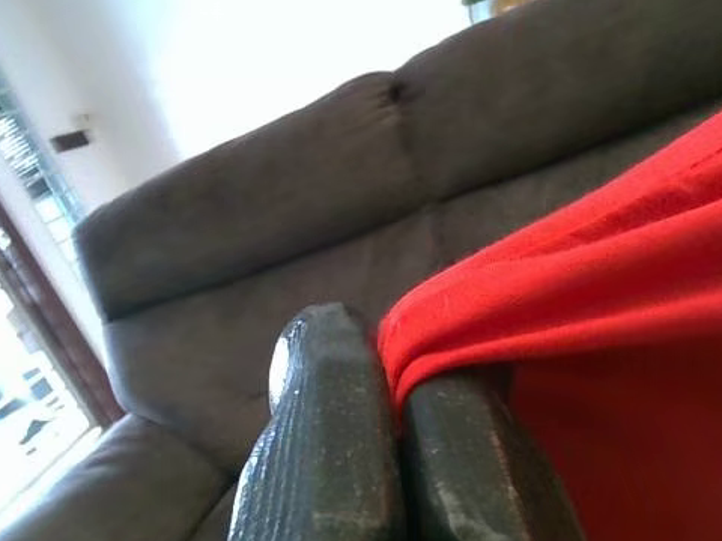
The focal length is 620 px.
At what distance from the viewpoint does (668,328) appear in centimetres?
6.6

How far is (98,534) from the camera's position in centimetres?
83.7

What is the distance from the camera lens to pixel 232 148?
943 millimetres

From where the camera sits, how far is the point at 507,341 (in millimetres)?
67

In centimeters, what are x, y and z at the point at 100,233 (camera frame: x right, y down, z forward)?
(-46.6, -6.6, 106.8)

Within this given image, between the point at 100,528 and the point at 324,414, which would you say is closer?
the point at 324,414

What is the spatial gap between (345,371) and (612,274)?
0.101ft

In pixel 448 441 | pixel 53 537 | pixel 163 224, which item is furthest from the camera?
pixel 163 224

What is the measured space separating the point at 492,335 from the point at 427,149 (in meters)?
0.805

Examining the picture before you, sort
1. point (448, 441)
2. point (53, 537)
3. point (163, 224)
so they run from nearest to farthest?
point (448, 441), point (53, 537), point (163, 224)

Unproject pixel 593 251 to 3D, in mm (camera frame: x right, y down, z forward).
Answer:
(26, -2, 68)

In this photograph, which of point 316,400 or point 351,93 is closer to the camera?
point 316,400

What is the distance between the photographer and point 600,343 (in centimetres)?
6.7

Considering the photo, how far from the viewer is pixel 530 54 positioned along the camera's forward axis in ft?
2.617

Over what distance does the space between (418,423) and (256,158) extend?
885 millimetres

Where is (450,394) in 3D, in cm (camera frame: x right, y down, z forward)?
(1.0, 1.3, 6.5)

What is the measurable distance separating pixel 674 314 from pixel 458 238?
801 mm

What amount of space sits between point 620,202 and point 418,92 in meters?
0.811

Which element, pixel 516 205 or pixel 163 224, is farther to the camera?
pixel 163 224

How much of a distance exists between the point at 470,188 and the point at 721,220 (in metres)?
0.798

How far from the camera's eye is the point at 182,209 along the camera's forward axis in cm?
96.7

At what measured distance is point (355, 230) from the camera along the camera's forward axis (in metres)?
0.905

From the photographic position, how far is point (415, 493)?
0.193 feet
